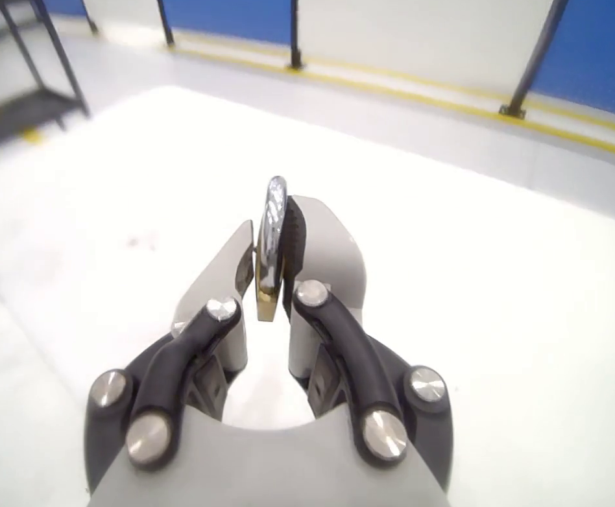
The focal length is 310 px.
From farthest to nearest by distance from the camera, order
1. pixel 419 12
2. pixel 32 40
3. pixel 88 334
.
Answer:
pixel 32 40
pixel 419 12
pixel 88 334

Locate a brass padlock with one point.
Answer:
[265,299]

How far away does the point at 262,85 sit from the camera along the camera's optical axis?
2030mm

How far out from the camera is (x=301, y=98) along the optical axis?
1.89 m

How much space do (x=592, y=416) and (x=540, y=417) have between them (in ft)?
0.12

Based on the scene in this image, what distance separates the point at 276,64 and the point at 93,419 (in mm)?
2640

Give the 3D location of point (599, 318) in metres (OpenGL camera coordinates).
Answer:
(0.229, -0.051, -0.257)

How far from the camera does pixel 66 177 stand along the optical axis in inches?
13.87

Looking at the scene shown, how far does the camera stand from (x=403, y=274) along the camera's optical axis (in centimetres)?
28.2

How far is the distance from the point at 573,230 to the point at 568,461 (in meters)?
0.21

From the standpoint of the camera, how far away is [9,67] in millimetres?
2089

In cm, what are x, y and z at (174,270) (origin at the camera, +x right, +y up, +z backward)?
(-12.2, -1.6, -27.4)

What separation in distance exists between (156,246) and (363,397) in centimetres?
27.1

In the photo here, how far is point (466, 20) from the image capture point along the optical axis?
63.04 inches

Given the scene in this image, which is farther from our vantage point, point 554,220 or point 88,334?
point 554,220

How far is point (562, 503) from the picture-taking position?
7.22 inches

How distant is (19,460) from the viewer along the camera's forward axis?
6.99 inches

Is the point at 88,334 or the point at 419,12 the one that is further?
the point at 419,12
